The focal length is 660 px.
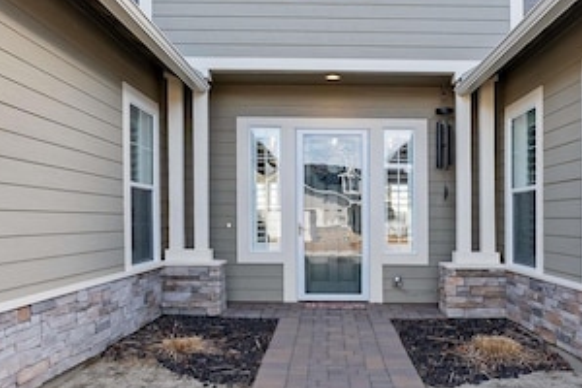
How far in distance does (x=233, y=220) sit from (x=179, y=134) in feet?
3.89

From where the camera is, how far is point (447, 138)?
7490 mm

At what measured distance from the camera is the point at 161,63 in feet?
20.5

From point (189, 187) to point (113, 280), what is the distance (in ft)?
6.23

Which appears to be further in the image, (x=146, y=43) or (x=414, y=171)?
(x=414, y=171)

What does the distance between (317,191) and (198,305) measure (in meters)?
1.81

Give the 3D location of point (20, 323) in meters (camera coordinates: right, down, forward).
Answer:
(-1.63, 0.76, 4.29)

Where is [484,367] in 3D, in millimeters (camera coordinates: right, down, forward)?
(1451, 1283, 5029)

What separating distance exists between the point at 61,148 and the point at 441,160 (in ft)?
14.0

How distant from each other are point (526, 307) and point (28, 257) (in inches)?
174

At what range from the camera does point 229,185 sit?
7.72 m

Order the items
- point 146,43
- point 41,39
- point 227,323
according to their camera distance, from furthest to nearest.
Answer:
point 227,323, point 146,43, point 41,39

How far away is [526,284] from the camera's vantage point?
6.34m

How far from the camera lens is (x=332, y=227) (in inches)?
304

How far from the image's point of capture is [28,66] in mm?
4365

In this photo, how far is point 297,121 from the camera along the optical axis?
7.64 metres

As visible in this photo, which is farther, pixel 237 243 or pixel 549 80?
pixel 237 243

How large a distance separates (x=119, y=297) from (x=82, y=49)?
215 cm

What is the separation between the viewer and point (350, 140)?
767 centimetres

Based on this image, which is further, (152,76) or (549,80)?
(152,76)

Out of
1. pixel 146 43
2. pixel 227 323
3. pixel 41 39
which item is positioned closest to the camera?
pixel 41 39

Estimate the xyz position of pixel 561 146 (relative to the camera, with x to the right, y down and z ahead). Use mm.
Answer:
(2309, -404, 5461)

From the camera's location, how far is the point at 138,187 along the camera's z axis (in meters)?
6.66
